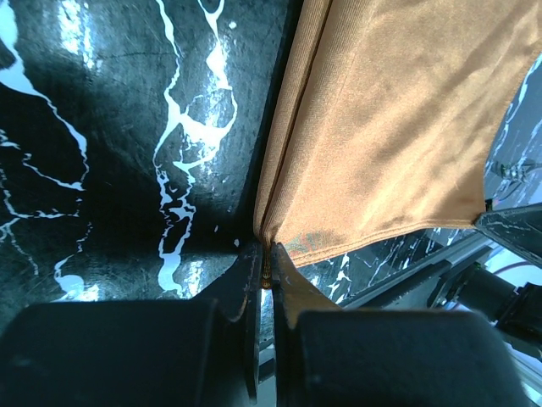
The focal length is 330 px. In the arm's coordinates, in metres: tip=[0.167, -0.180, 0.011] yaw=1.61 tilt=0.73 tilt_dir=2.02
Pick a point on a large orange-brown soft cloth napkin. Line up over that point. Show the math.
Large orange-brown soft cloth napkin: pixel (398, 89)
Where the gripper would land: (268, 249)
Offset right in the image ≈ 0.081 m
Offset up in the image ≈ 0.058 m
Image right, in the arm's axes = (cos(yaw), sin(yaw)) = (cos(1.61), sin(1.61)) = (-0.039, 0.999)
Image up, in the arm's axes = (-sin(yaw), cos(yaw)) = (-0.999, -0.039)
Move = offset right × image right + offset up × image up = 0.081 × (-0.039, 0.999) + 0.058 × (-0.999, -0.039) = (-0.061, 0.079) m
Goal = tip + move = (0.167, -0.180) + (-0.061, 0.079) = (0.106, -0.101) m
Distance to move = √((-0.061)² + 0.079²) = 0.100 m
Lined up before the move (within 0.02 m)? 0.100 ≥ 0.02, so no
